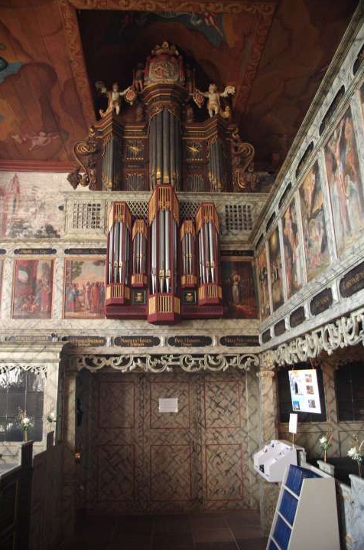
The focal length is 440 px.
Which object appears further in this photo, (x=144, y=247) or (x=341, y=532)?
(x=144, y=247)

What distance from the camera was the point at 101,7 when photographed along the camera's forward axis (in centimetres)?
943

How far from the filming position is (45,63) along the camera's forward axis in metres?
10.5

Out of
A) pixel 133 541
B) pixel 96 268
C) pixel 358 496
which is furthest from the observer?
pixel 96 268

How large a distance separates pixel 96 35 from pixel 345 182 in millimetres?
8721

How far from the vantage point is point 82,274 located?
9.62 m

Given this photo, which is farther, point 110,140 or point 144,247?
point 110,140

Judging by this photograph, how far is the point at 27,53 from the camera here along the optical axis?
1009cm

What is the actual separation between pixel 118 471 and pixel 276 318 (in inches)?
212

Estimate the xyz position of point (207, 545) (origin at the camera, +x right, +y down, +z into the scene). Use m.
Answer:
(0.46, 4.84, 7.89)

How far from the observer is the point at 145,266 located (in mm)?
9178

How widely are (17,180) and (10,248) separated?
150 inches

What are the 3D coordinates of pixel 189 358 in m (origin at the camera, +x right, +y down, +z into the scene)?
(0.15, 1.76, 9.29)

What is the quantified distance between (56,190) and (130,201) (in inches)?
144

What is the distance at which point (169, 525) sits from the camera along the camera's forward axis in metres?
9.08

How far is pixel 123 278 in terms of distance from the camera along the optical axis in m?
8.96

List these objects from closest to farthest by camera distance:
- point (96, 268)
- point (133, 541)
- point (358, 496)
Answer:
point (358, 496) → point (133, 541) → point (96, 268)

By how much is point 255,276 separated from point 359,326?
5091 mm

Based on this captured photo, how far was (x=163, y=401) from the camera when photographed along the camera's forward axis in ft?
34.1

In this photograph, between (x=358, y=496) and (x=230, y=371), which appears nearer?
(x=358, y=496)

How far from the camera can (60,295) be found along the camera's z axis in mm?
9478

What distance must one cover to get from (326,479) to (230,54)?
9.64m

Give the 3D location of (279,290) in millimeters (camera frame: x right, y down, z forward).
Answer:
(1661, 268, 7545)
